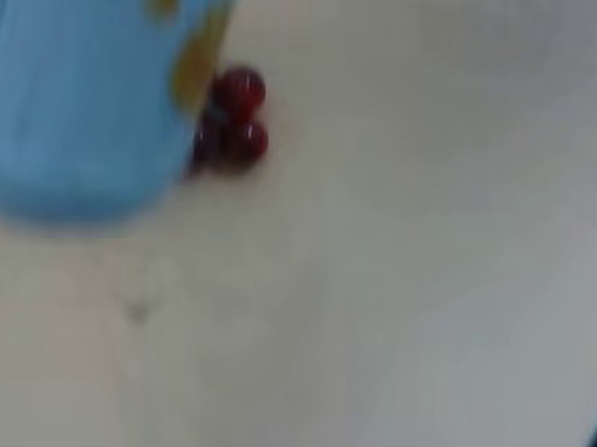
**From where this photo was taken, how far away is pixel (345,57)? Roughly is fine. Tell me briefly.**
I'd estimate 406mm.

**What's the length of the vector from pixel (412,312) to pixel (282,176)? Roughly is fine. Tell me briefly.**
They're about 72mm apart.

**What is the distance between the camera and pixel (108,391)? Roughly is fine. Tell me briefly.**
Somewhere near 368mm.

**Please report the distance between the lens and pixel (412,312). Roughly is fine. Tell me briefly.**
About 377mm from the camera.

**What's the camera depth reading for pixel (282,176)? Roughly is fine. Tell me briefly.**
391mm or so.

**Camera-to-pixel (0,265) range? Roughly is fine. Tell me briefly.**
The camera is 381mm from pixel (0,265).

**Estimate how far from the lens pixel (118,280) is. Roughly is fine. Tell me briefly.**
The depth is 379mm.

